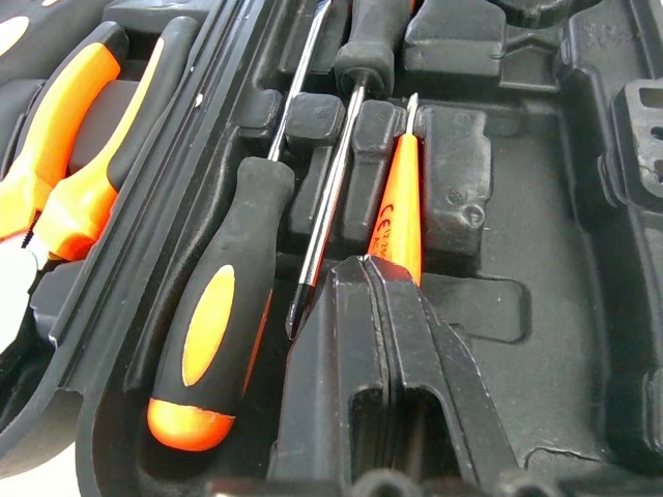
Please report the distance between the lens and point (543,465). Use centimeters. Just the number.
10.2
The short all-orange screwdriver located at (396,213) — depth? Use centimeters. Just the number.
11.7
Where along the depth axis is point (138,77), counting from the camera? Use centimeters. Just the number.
16.7
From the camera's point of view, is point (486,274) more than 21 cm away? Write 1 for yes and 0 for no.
0
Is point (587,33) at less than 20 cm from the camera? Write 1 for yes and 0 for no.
1
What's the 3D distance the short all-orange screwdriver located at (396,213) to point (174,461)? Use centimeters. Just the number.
8.8
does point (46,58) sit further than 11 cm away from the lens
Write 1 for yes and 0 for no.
1
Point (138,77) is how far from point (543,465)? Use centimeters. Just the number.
19.4
